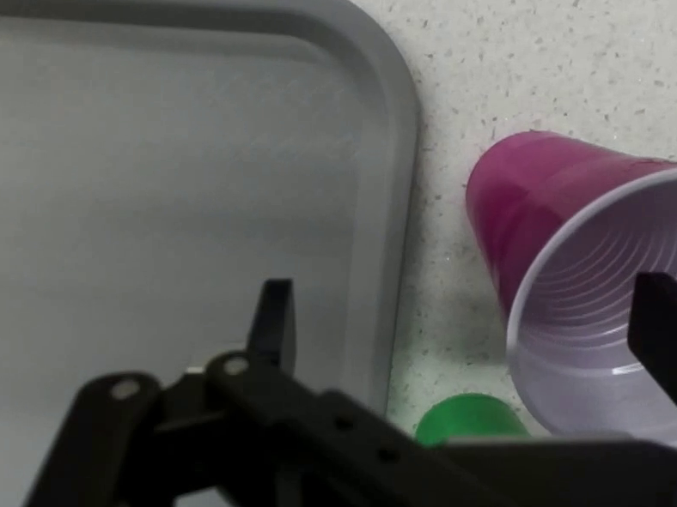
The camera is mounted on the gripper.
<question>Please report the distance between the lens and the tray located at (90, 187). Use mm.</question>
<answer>264 mm.</answer>
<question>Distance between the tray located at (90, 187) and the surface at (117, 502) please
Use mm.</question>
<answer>204 mm.</answer>
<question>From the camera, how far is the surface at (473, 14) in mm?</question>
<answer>250 mm.</answer>
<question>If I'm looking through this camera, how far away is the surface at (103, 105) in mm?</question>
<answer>251 mm.</answer>
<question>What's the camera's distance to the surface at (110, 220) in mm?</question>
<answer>271 mm.</answer>
